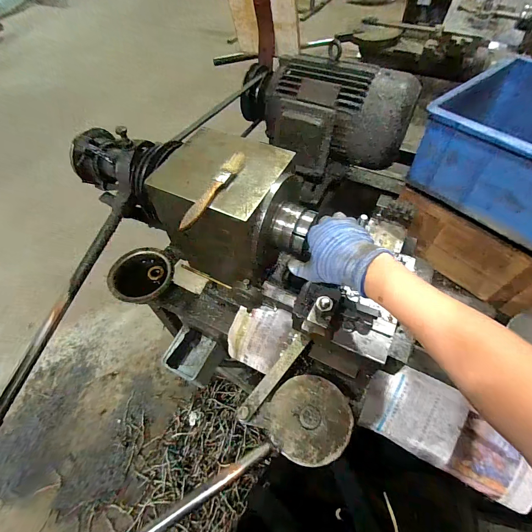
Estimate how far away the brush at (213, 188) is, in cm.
41.3
